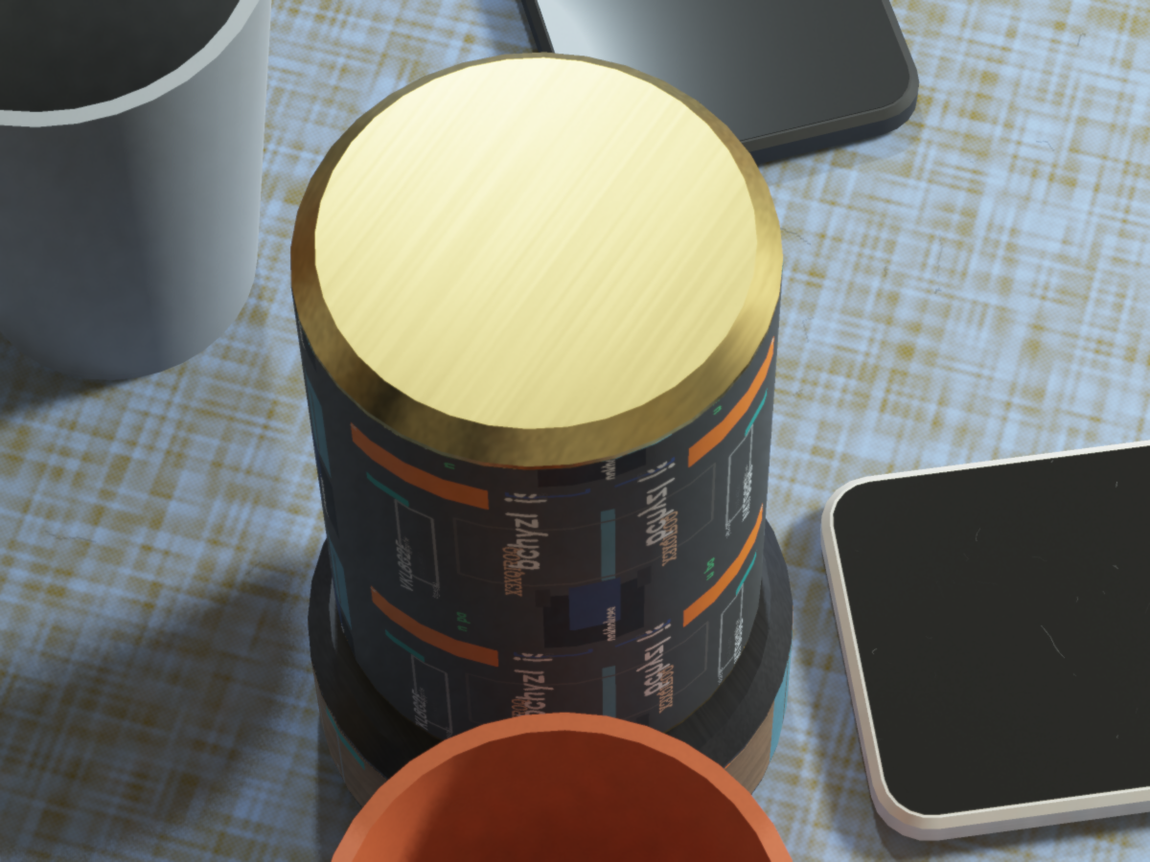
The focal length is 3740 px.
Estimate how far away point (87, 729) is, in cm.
67.8
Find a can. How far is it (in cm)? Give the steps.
Pixel: (540, 391)
Edges: (308, 403), (773, 387)
Size in the image = √((773 − 308)² + (403 − 387)²) = 465 px
Physical size ≈ 7.1 cm
Depth = focal length × physical size / size in the image = 3740 × 7.1 / 465 = 57.1 cm
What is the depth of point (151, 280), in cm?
68.2
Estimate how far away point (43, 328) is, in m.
0.699
